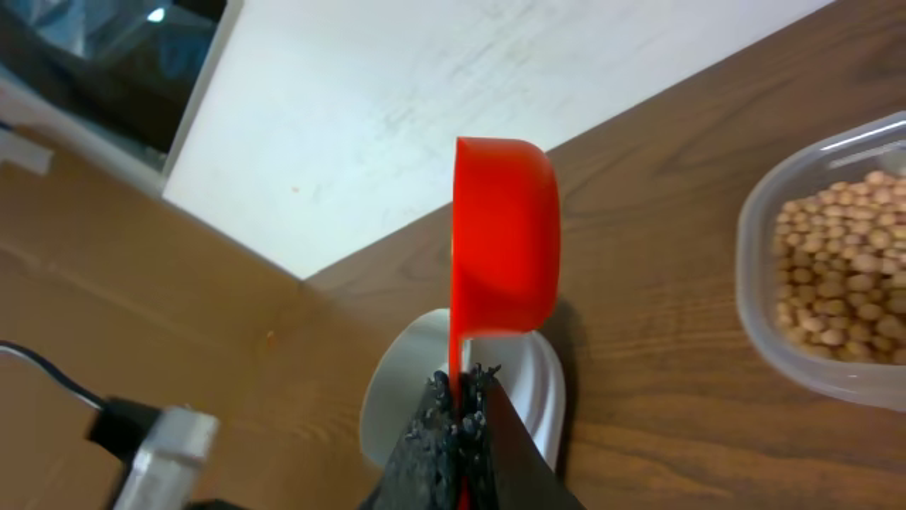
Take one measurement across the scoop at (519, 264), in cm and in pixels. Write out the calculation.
Real span ≈ 2.3 cm
Edge pixels: (452, 263), (558, 266)
Span in pixels = √((558 - 452)² + (266 - 263)²) = 106 px
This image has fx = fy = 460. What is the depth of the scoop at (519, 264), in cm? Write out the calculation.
Depth = focal length · real span / span in pixels = 460 · 2.3 / 106 = 10.0 cm
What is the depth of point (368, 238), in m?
0.836
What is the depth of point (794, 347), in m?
0.178
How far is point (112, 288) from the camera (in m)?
0.878
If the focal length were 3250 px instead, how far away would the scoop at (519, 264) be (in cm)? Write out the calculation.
Depth = focal length · real span / span in pixels = 3250 · 2.3 / 106 = 70.5 cm
